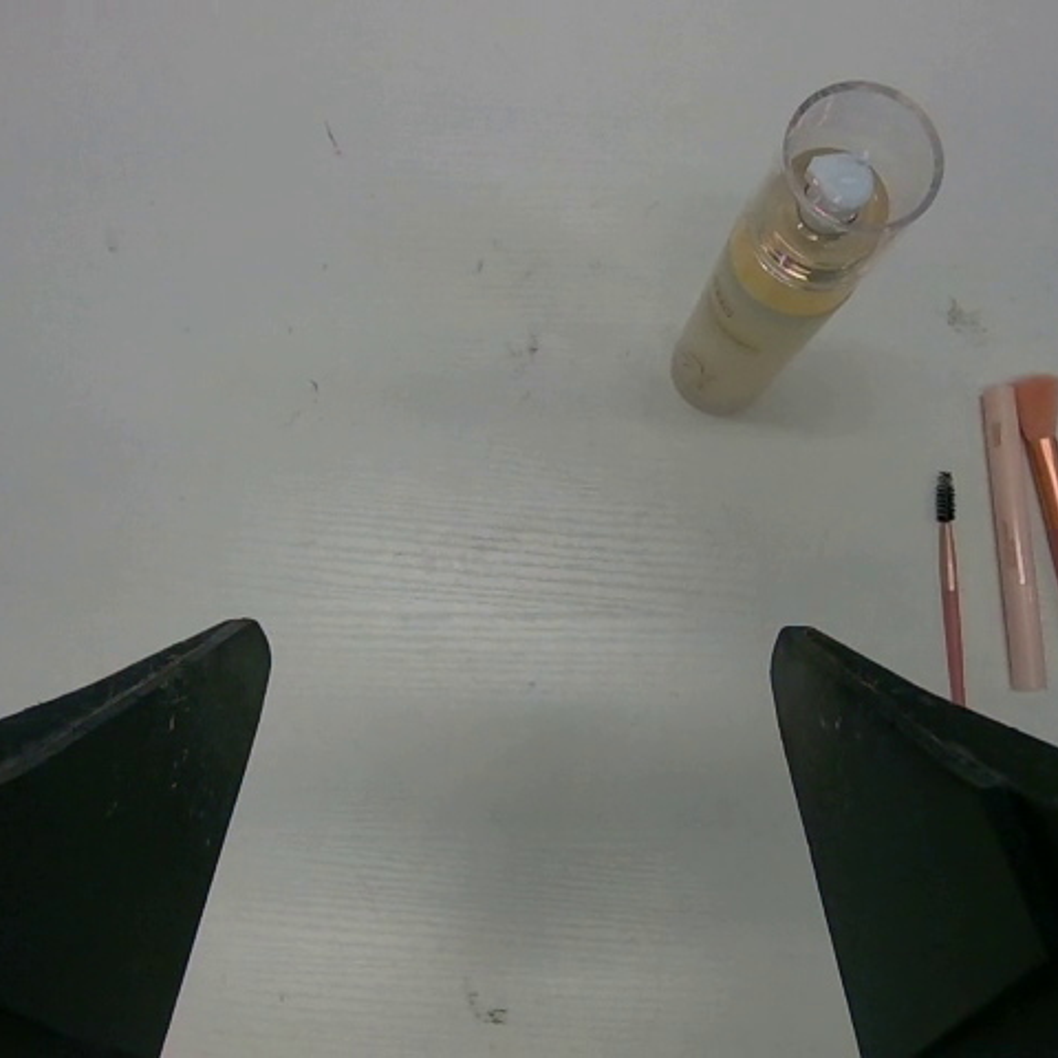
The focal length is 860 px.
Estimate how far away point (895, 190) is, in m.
0.220
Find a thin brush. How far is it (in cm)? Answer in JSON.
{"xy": [944, 479], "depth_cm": 36.8}
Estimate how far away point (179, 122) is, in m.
0.386
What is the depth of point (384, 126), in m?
0.388
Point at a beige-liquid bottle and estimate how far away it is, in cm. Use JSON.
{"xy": [856, 175], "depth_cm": 22.0}
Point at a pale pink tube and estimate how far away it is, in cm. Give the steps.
Pixel: (997, 402)
Edge pixels: (999, 387), (1030, 689)
Apparent size = √((1030 - 999)² + (689 - 387)²) = 304 px
Real size ≈ 13.0 cm
Distance = focal length × real size / apparent size = 860 × 13.0 / 304 = 36.8 cm
